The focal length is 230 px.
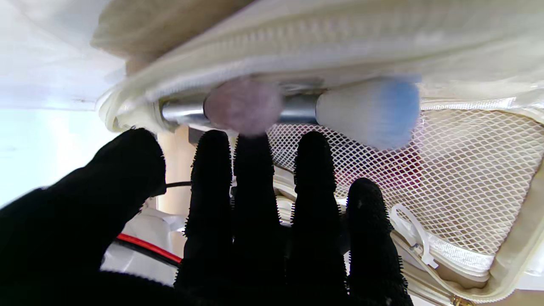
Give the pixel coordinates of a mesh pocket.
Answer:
(468,179)

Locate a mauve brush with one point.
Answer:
[242,106]

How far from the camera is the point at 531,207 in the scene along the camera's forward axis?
12.7 cm

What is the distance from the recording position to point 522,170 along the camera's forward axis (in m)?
0.129

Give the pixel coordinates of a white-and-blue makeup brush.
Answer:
[369,111]

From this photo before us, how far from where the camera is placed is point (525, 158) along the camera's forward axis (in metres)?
0.128
